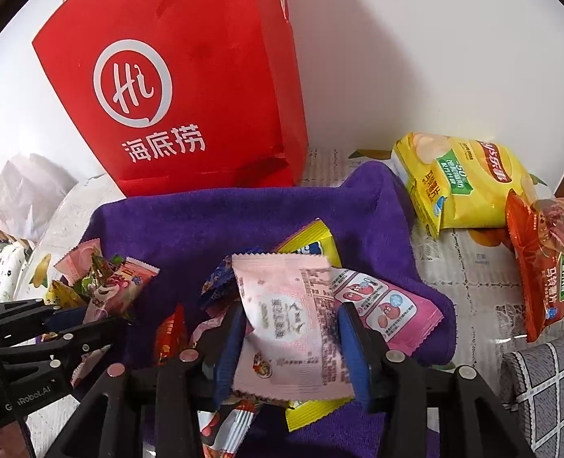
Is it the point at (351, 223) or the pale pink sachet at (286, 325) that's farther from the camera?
The point at (351, 223).
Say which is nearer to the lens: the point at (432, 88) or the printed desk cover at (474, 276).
The printed desk cover at (474, 276).
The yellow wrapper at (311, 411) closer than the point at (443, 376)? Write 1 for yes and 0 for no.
0
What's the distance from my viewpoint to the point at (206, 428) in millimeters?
87mm.
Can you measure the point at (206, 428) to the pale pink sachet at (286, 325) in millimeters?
67mm.
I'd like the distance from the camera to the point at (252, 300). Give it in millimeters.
110mm.
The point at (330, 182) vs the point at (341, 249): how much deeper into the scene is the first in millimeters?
69mm.
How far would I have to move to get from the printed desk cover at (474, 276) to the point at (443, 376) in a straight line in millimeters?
154mm.
